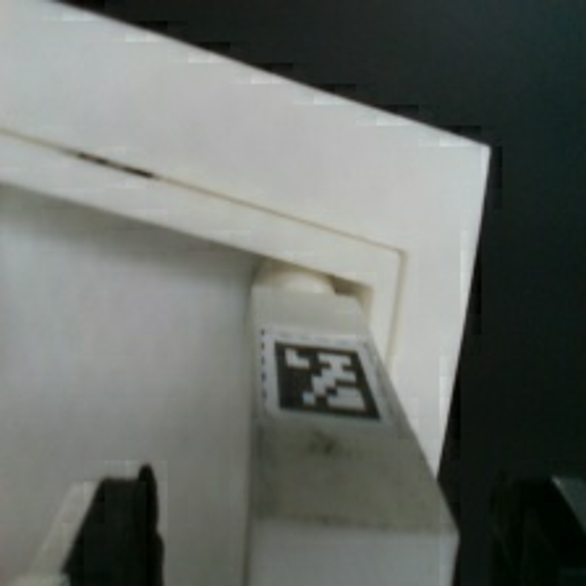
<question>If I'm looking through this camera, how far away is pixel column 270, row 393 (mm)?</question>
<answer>Approximately 79 mm</answer>
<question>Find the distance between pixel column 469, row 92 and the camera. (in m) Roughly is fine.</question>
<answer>Approximately 0.14 m</answer>
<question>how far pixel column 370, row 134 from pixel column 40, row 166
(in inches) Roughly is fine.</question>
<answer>Approximately 3 in</answer>
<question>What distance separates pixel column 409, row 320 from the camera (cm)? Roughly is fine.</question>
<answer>Approximately 12 cm</answer>
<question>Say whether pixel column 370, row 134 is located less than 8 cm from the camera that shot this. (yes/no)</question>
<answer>No</answer>
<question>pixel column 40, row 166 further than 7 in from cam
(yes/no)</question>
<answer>No</answer>
